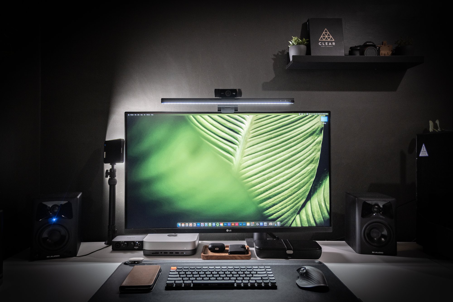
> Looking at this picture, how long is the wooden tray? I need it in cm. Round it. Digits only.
17
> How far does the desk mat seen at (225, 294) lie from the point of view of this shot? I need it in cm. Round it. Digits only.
87
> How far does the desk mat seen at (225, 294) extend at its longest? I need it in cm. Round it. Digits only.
68
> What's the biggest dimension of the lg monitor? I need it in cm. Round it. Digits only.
71
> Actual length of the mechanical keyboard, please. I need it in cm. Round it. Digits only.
30
